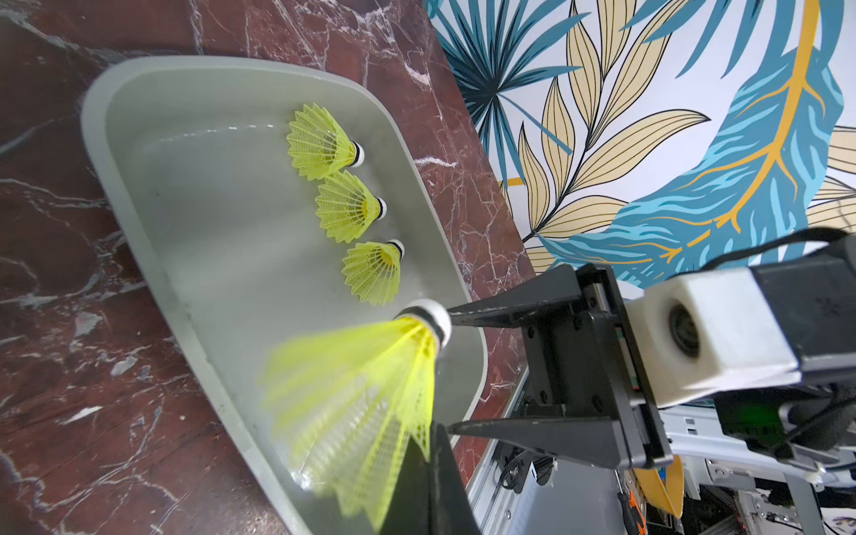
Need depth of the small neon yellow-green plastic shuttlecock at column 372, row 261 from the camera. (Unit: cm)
34.0 cm.
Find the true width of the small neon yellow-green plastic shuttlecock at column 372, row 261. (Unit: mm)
61 mm.
